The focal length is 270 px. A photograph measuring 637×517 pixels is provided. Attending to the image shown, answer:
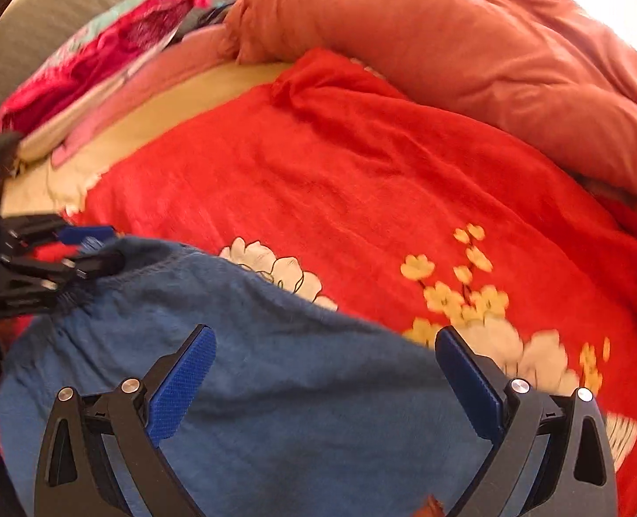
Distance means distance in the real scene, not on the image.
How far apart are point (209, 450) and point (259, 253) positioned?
137 millimetres

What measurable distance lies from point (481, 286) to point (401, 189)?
11.0 centimetres

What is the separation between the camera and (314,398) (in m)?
0.131

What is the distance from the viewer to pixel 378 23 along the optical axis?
0.240 m

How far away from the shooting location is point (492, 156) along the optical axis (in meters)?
0.209

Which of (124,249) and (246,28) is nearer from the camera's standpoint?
(124,249)

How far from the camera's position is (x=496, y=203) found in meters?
0.205

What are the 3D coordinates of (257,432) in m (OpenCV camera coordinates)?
(-0.034, 0.093, 0.121)

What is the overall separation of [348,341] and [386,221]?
105 mm

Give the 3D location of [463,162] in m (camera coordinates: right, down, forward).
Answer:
(0.139, -0.092, 0.223)

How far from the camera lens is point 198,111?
1.190 ft

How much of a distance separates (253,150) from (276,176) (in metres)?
0.055

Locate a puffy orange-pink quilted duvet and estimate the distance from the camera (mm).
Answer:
(483,52), 190 mm

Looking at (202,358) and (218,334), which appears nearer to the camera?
(202,358)

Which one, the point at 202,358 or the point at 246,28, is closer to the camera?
the point at 202,358

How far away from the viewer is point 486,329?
0.152 m

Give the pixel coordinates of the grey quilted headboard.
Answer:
(43,30)

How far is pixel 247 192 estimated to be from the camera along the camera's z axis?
22.7 cm

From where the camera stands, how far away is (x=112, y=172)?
24.2 cm
